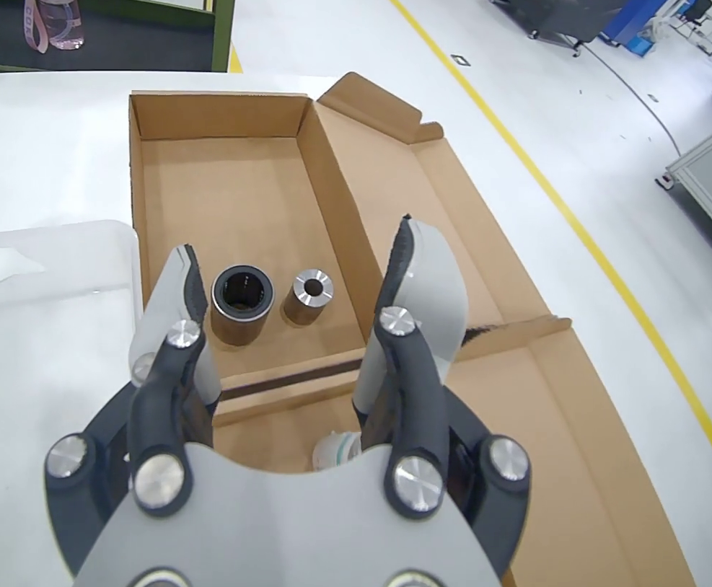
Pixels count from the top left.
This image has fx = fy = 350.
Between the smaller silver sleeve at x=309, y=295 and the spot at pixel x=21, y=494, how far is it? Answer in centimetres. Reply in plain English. My estimate is 27.2 centimetres.
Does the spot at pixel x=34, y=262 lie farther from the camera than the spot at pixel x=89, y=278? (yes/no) No.
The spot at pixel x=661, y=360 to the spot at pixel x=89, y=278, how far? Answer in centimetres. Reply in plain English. They're about 201.3 centimetres apart.
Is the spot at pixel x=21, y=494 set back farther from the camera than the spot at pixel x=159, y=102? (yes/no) No.
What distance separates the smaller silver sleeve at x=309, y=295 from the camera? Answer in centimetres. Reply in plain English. It's roughly 33.7 centimetres from the lens.
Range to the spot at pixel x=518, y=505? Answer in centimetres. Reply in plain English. 7.2 centimetres.
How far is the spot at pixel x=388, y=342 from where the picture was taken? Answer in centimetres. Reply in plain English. 9.0 centimetres, roughly.
